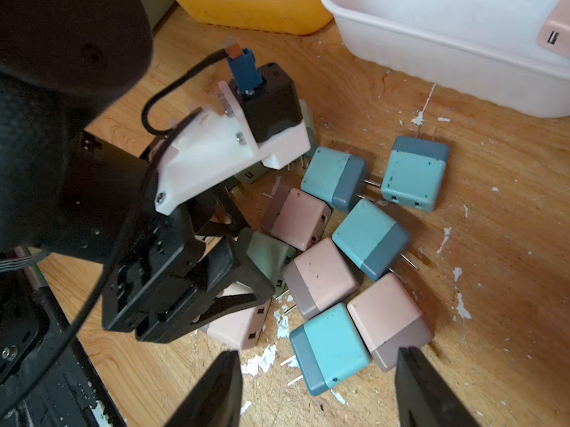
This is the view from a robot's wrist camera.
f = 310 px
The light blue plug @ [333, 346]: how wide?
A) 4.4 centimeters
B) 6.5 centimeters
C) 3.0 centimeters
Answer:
A) 4.4 centimeters
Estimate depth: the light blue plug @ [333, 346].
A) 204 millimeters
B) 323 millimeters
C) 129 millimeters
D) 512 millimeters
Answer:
A) 204 millimeters
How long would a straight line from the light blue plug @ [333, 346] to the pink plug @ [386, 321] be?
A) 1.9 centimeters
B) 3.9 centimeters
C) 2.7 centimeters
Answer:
B) 3.9 centimeters
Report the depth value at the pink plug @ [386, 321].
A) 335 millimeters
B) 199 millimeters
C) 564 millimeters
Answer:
B) 199 millimeters
